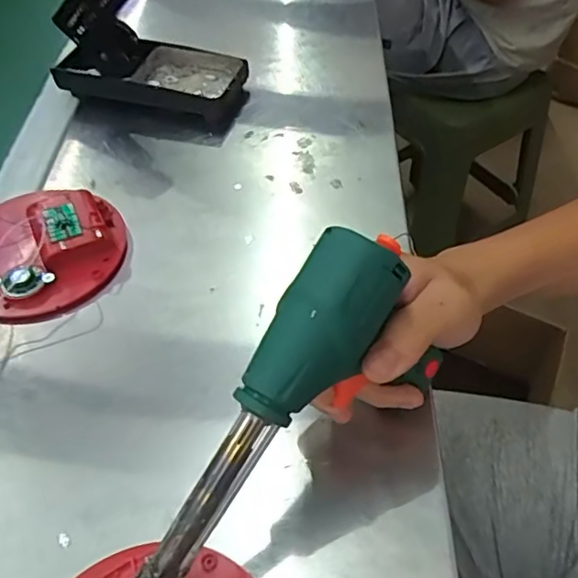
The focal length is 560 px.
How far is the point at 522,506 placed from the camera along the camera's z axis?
42.7cm

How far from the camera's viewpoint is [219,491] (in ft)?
0.746

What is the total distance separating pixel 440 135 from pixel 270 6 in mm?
1685

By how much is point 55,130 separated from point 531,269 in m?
0.440

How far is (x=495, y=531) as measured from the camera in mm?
432

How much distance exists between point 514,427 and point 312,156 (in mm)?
302

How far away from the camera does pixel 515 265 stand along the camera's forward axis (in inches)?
12.97

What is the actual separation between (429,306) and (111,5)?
16.59 inches

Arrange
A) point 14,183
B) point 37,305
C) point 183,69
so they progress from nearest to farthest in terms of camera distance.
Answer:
point 37,305 < point 14,183 < point 183,69

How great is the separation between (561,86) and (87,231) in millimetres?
1775

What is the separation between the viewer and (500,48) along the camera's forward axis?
36.98 inches

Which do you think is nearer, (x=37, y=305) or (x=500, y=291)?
(x=500, y=291)

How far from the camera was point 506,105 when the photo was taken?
1.048 m

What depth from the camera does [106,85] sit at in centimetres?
55.8

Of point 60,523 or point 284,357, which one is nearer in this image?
point 284,357

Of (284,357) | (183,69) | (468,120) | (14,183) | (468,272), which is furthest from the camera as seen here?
(468,120)

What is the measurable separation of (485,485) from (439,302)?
256 millimetres

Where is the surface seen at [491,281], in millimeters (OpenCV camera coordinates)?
(122, -4, 321)

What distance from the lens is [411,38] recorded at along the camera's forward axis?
96.5cm

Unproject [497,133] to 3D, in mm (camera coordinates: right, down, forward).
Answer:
(420, -306, 1081)

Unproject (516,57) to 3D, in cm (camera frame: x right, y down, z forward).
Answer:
(39.7, -39.8, 94.5)

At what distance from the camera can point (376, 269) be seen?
228 millimetres

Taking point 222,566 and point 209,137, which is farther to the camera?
point 209,137
